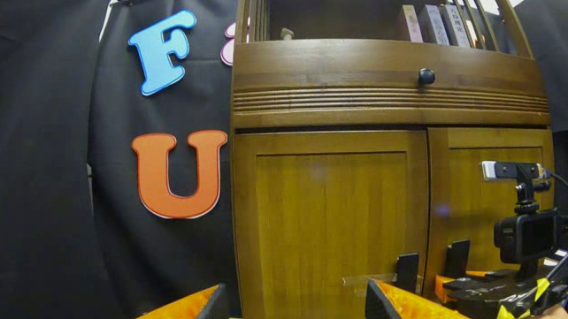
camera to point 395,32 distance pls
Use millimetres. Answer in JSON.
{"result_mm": 705}
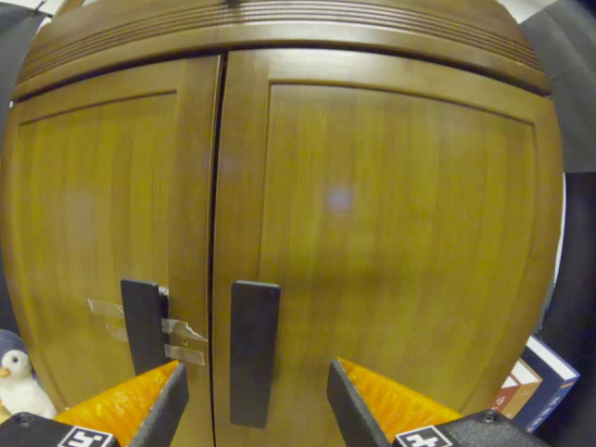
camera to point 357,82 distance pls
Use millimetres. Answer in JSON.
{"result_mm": 185}
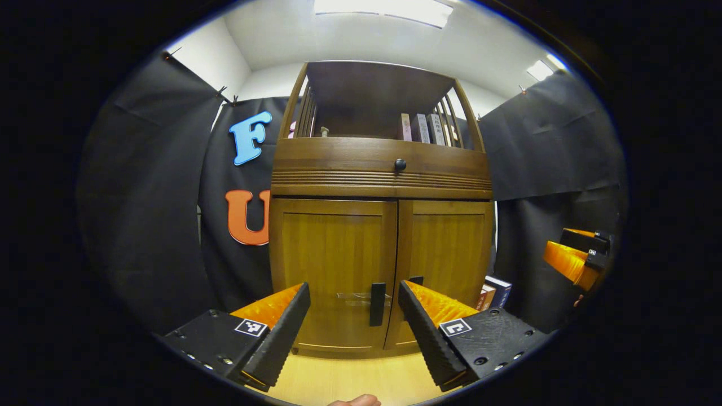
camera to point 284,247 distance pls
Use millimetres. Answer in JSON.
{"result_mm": 339}
